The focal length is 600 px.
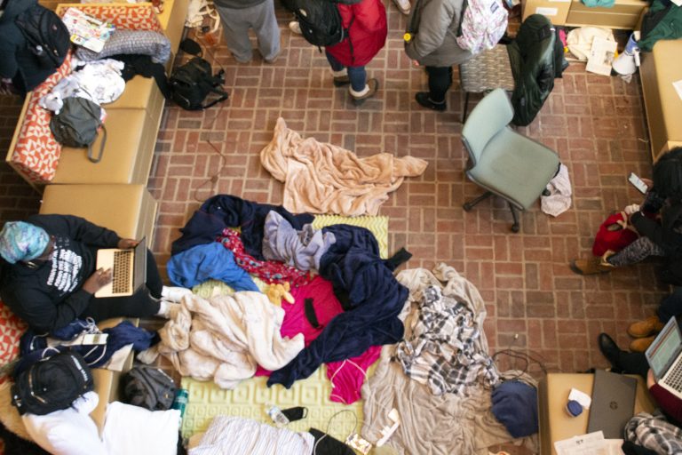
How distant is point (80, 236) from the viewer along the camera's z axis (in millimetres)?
4109

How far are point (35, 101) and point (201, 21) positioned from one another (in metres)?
1.95

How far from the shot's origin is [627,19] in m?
5.49

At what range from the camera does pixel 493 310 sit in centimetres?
454

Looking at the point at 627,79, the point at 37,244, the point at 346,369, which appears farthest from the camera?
the point at 627,79

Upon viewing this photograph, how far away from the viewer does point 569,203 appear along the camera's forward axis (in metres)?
4.86

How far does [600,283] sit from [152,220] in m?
3.56

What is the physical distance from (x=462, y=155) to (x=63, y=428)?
3582mm

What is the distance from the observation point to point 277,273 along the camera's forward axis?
4.62 metres

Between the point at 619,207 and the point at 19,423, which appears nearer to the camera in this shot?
the point at 19,423

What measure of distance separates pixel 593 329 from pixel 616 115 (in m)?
1.97

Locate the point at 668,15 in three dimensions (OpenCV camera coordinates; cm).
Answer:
(276, -178, 506)

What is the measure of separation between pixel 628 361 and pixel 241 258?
2.84 metres

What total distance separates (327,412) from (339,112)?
2.61m

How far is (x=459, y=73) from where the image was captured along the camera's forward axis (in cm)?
505

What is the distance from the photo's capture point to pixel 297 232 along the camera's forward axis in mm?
4676

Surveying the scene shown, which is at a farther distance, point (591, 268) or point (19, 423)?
point (591, 268)

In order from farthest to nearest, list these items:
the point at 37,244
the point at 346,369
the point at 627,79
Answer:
the point at 627,79 → the point at 346,369 → the point at 37,244

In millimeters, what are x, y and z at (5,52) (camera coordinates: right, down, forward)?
(-2423, -1261, 4340)

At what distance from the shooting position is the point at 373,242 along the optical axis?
4699mm

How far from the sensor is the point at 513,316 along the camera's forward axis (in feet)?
14.8

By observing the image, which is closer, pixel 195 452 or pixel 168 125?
pixel 195 452

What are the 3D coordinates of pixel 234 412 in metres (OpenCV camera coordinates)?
(-0.75, 1.31, 4.25)
